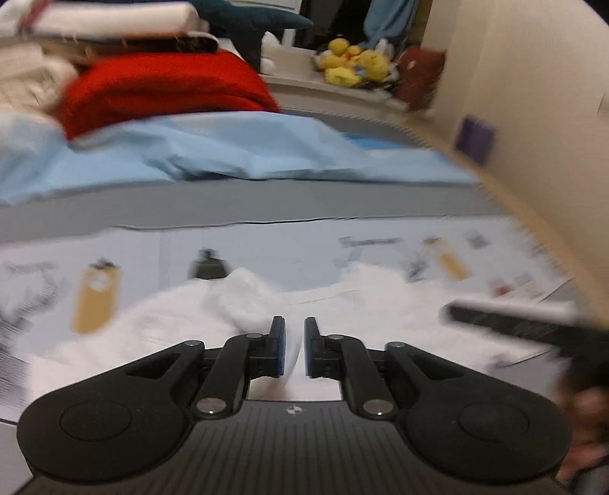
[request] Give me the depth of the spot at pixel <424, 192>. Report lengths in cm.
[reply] 74.4 cm.
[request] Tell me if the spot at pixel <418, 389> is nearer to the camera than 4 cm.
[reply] No.
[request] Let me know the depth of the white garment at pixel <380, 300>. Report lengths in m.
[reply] 0.405 m.
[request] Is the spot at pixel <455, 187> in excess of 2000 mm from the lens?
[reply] No.
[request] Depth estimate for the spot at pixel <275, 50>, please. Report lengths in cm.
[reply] 100.1 cm.
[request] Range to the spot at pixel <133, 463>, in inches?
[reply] 1.4 in.
